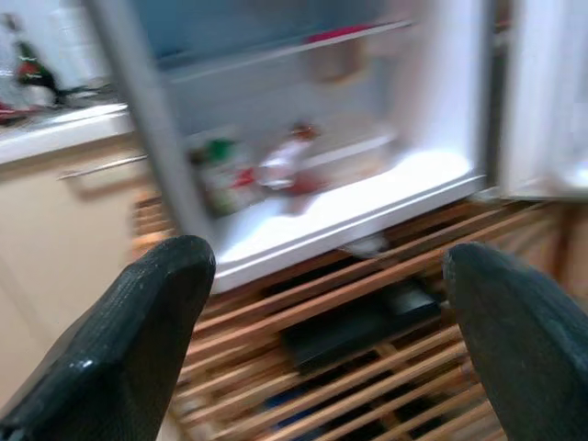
What is the distance between the camera and the point at x=210, y=160? I need it in cm. Round it. Tell me briefly.

Roughly 50 cm from the viewpoint.

Estimate depth: the point at x=128, y=290. I need it in cm. Round it. Tell me briefly.

Roughly 7 cm from the viewpoint.

Depth estimate for the point at x=179, y=208, please. I need it in cm. Round it. Tell me briefly.

I'd say 39 cm.

What distance separates the point at x=357, y=216 from the camera? I need it in cm. Round it. Tell me briefly.

Its depth is about 48 cm.

